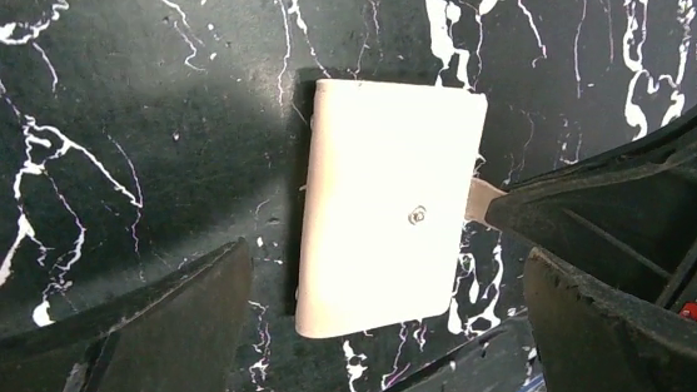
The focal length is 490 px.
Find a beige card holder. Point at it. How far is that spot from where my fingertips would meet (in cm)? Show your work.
Where the fingertips would meet: pixel (385, 256), depth ≈ 14.9 cm
Beige card holder: pixel (393, 155), depth ≈ 19.5 cm
Forward = object depth - fingertip depth = 19.5 - 14.9 = 4.6 cm
Right of the fingertips ≈ 0.3 cm
Down from the fingertips ≈ -3.4 cm
Straight-line distance = √(forward² + right² + down²) = √(4.6² + 0.3² + (-3.4)²) = 5.7 cm
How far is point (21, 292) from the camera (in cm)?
15.4
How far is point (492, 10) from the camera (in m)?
0.22
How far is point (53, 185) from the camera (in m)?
0.15
